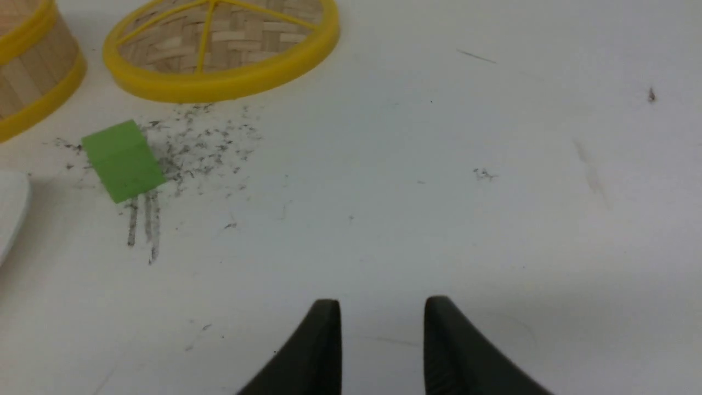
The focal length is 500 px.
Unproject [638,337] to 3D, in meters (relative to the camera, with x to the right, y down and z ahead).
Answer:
(0.128, 0.061, 0.231)

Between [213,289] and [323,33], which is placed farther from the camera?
[323,33]

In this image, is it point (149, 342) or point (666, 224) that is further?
point (666, 224)

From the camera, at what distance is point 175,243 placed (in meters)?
0.296

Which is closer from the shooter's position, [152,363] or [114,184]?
[152,363]

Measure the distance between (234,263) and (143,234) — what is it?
6.6cm

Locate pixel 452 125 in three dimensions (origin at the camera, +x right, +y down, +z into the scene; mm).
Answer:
(66, -59, 359)

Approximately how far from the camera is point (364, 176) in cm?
32.6

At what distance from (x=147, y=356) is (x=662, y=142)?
333 millimetres

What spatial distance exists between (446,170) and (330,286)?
0.115 m

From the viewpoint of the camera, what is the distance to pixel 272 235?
295 millimetres

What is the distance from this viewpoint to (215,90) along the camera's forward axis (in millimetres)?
401

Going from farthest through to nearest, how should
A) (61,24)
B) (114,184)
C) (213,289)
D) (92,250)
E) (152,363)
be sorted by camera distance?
(61,24) → (114,184) → (92,250) → (213,289) → (152,363)

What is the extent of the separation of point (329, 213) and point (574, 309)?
0.145m

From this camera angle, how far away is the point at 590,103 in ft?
1.197

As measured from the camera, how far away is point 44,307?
270 millimetres

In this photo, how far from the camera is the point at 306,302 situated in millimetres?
259

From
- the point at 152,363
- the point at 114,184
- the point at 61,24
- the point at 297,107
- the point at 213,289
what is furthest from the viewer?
the point at 61,24

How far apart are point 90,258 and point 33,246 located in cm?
4.3

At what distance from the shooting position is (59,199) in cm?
33.4

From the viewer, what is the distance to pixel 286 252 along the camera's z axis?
0.285m

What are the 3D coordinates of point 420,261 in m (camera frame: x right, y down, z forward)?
(0.032, 0.030, 0.272)

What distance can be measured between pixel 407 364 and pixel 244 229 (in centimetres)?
13.0
